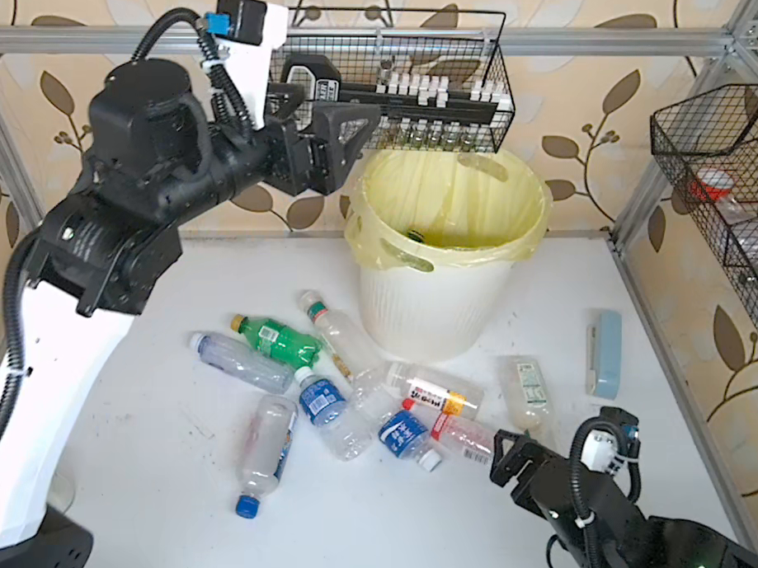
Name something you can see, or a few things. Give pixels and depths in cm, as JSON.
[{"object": "yellow bin liner bag", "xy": [425, 210], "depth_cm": 106.0}, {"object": "clear bottle green red neck", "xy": [341, 340], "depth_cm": 102.6}, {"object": "white ribbed waste bin", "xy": [432, 316], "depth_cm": 92.9}]
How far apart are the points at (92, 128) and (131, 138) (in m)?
0.03
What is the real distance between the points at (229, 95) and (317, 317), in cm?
64.4
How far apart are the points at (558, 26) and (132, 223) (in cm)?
80.9
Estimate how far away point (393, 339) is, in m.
1.06
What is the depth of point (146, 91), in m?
0.38
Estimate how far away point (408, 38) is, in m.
0.91
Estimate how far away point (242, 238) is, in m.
1.22
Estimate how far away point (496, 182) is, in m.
0.96
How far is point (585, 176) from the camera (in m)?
1.15
